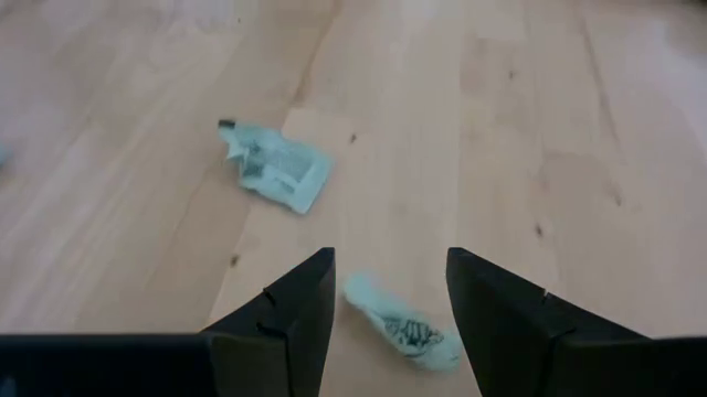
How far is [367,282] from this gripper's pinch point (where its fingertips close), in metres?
0.04

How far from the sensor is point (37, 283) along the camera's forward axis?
0.14 m

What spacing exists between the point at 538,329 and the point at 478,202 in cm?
11.7

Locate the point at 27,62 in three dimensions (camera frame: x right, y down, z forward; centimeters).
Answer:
(-18.4, -7.7, 19.8)

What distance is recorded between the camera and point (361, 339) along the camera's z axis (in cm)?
13.6

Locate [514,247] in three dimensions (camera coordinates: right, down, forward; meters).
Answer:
(0.072, 0.021, 0.162)

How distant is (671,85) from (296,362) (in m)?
0.30

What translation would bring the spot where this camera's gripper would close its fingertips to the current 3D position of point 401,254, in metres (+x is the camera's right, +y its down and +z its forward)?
(0.009, 0.005, 0.046)

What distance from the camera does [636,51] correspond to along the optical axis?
0.829 feet

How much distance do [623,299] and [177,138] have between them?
0.22m

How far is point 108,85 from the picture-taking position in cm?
19.4

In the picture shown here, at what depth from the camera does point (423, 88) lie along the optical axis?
0.701 ft

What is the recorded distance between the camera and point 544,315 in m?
0.06

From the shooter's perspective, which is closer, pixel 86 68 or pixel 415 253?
pixel 415 253

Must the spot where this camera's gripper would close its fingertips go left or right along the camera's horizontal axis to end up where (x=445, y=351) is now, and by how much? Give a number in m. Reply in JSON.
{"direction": "right", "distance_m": 0.023}

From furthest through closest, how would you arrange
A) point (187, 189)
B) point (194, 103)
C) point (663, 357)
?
point (194, 103) → point (187, 189) → point (663, 357)

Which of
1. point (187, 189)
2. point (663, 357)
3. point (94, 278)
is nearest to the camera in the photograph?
point (663, 357)

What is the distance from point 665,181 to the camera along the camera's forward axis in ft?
0.62

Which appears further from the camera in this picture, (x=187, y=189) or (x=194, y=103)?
(x=194, y=103)

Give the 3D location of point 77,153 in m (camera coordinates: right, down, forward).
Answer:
(-0.133, -0.022, 0.169)

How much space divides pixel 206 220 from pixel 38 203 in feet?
0.24

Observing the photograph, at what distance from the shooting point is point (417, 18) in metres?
0.25

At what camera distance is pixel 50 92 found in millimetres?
188

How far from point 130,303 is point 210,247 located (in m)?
0.04

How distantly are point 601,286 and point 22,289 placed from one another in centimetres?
23.5

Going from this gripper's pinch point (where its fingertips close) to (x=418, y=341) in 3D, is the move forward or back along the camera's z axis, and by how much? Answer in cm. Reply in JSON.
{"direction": "forward", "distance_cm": 2.7}

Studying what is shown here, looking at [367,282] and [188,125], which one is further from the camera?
[188,125]
